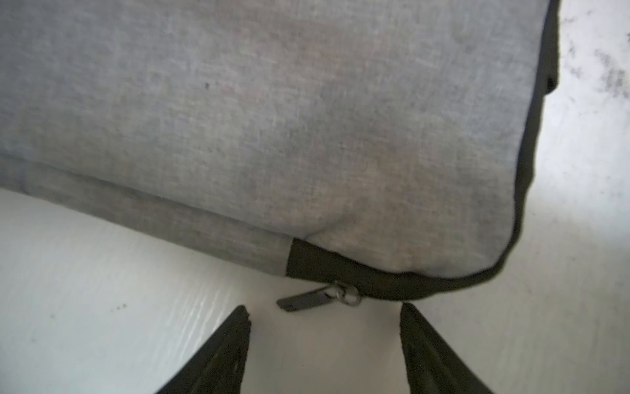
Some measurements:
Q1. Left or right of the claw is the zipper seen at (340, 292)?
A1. right

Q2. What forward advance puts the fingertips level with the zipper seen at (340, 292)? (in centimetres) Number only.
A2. 0.6

